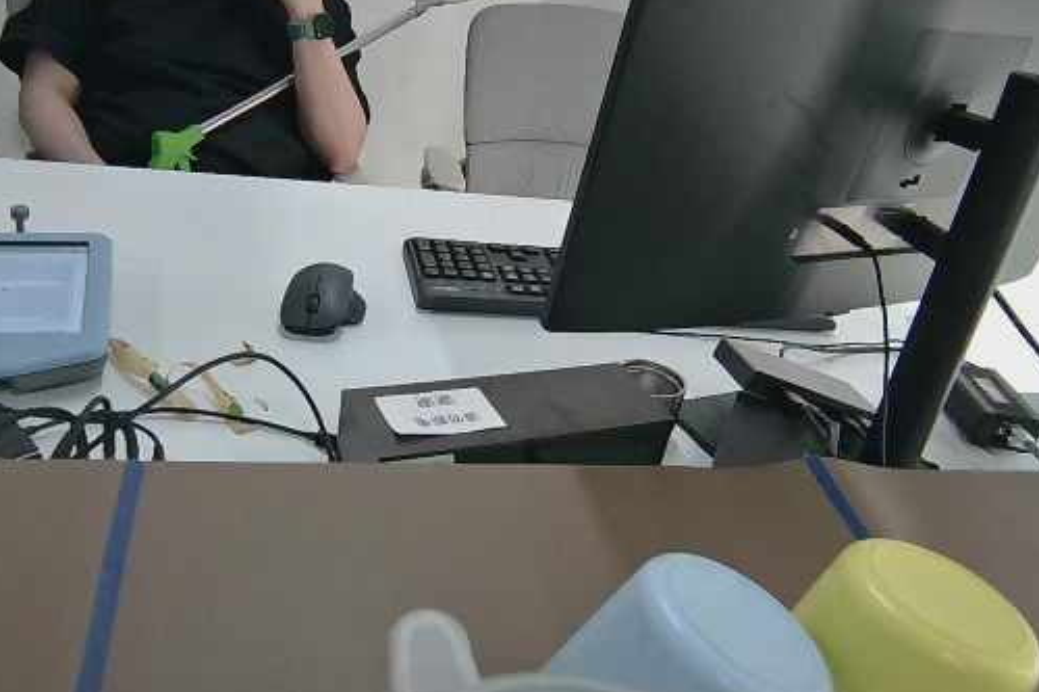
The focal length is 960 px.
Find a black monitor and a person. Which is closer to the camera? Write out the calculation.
Black monitor: pixel (784, 113), depth ≈ 59.6 cm
Person: pixel (183, 48), depth ≈ 147.2 cm
Comparison: 59.6 < 147.2
Closer to the camera: black monitor
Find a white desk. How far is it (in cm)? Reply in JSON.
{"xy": [202, 289], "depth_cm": 89.2}
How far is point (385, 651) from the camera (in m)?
0.42
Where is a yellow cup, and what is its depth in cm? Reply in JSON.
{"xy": [919, 643], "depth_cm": 24.5}
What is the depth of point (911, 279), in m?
0.75
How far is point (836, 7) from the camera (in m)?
0.57
